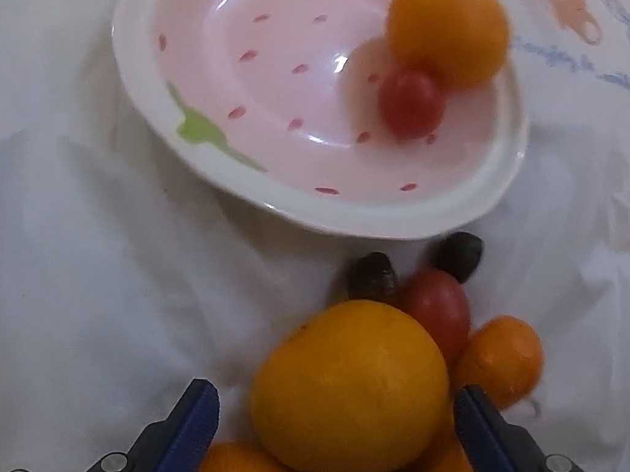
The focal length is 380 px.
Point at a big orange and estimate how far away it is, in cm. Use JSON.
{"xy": [351, 397], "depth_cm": 9.2}
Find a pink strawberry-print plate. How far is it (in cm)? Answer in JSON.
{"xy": [253, 53], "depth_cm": 14.2}
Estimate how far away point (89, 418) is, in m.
0.102
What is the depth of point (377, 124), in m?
0.160
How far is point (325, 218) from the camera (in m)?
0.121
